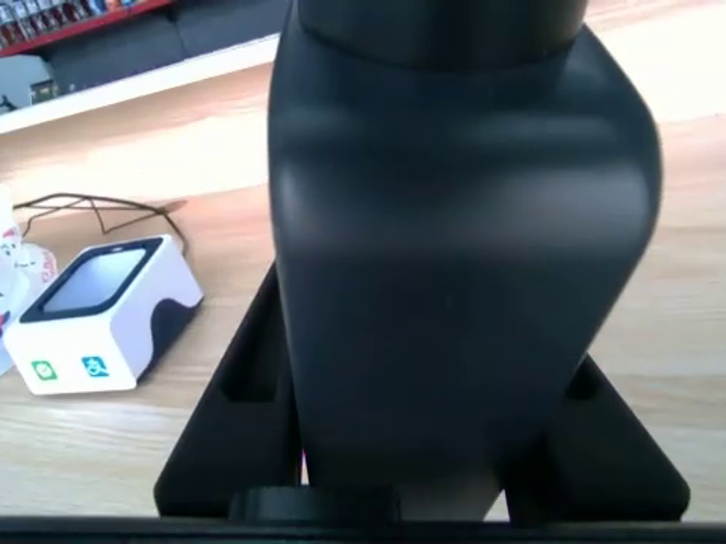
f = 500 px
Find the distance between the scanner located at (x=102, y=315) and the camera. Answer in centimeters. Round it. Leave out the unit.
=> 31
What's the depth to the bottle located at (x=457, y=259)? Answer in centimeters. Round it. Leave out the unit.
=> 5
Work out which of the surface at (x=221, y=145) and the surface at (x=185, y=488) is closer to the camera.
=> surface at (x=185, y=488)
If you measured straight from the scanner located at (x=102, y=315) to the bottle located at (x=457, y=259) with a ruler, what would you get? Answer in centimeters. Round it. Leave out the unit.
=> 32
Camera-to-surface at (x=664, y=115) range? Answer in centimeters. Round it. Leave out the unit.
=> 46
